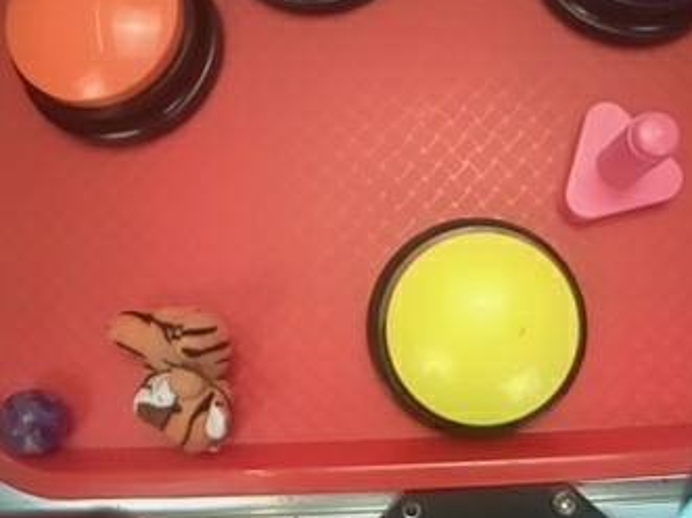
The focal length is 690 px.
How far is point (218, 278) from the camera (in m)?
0.281
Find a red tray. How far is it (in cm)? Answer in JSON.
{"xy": [427, 107], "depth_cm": 28.6}
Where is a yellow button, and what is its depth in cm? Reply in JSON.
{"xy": [479, 322], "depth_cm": 24.7}
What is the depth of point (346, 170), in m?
0.284
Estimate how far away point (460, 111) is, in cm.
28.7
